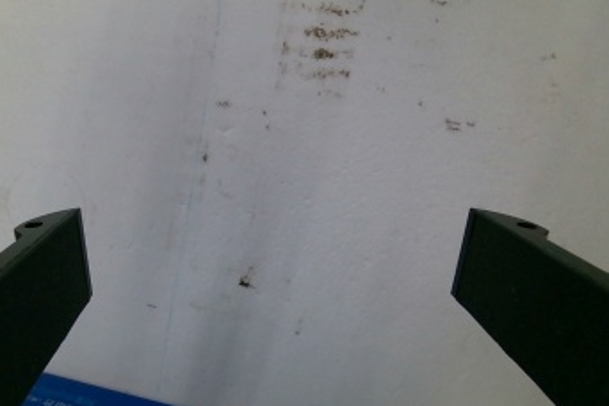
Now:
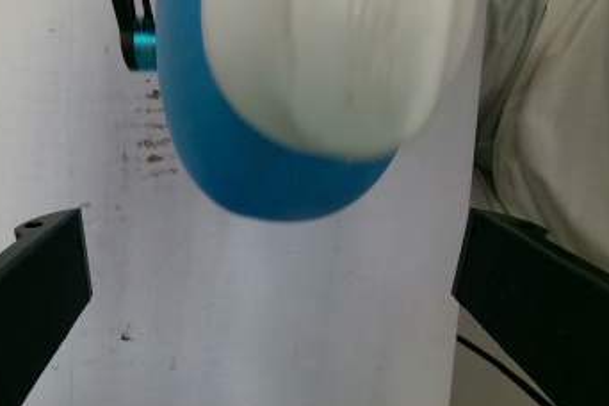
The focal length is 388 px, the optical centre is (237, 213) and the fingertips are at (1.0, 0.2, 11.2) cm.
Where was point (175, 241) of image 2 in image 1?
[331, 167]
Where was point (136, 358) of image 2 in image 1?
[253, 312]
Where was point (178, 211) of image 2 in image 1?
[343, 127]
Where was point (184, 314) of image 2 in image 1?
[325, 265]
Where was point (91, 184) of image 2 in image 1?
[236, 77]
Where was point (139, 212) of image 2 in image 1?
[292, 122]
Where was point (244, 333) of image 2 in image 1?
[400, 304]
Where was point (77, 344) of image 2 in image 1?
[183, 281]
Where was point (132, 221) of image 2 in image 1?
[281, 133]
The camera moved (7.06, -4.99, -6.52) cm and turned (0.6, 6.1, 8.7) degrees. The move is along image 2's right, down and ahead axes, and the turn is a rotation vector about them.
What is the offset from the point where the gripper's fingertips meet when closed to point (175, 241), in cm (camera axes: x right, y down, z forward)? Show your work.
Match in image 1: (331, 167)
Lens distortion: small
Without the rotation = (331, 167) rotated by (-0.6, -6.1, -8.7) degrees = (281, 162)
Parallax in x = 281 - 175 = 106 px
Pixels from centre = 281 - 237 = 44 px
Depth = (focal length × move right - pixels from centre × move ahead) / parallax = (388 × 7.06 - 44 × (-6.52)) / 106 = (2739.28 - (-286.88)) / 106 = 3026.16 / 106 = 28.5 cm
Right of the camera = (x - centre x) × depth / focal length = (175 - 237) × 28.5 / 388 = -4.6 cm
Down from the camera = (y - centre y) × depth / focal length = (241 - 213) × 28.5 / 388 = 2.1 cm
Offset = (right, down, depth) - fingertips = (-4.6, 2.1, 28.5) - (1.0, 0.2, 11.2) = (-5.6, 1.9, 17.3) cm
Between the fingers? no
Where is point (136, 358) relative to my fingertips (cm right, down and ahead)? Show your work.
Match in image 1: (253, 312)
Lens distortion: small
Without the rotation = (253, 312) rotated by (-0.6, -6.1, -8.7) degrees = (227, 316)
Parallax in x = 227 - 136 = 91 px
Pixels from centre = 227 - 237 = -10 px
Depth = (focal length × move right - pixels from centre × move ahead) / parallax = (388 × 7.06 - (-10) × (-6.52)) / 91 = (2739.28 - 65.2) / 91 = 2674.08 / 91 = 29.4 cm
Right of the camera = (x - centre x) × depth / focal length = (136 - 237) × 29.4 / 388 = -7.7 cm
Down from the camera = (y - centre y) × depth / focal length = (358 - 213) × 29.4 / 388 = 11.0 cm
Offset = (right, down, depth) - fingertips = (-7.7, 11.0, 29.4) - (1.0, 0.2, 11.2) = (-8.7, 10.8, 18.2) cm
Between the fingers? no
